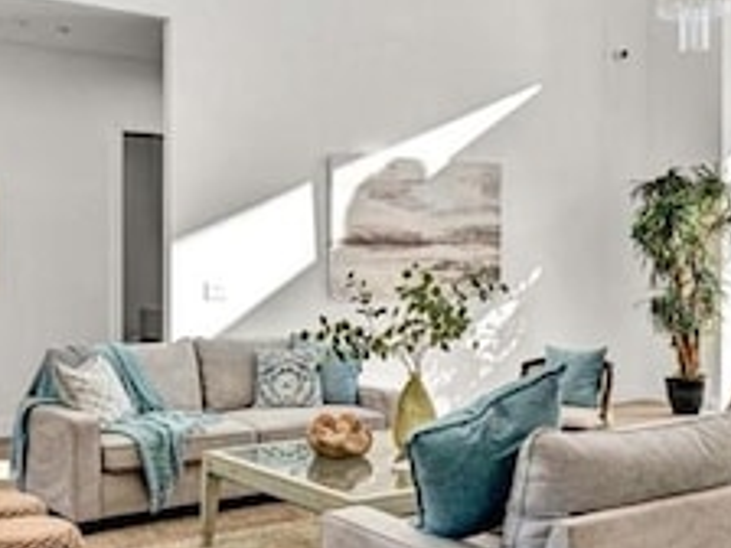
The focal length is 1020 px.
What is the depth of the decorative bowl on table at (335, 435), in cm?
424.2
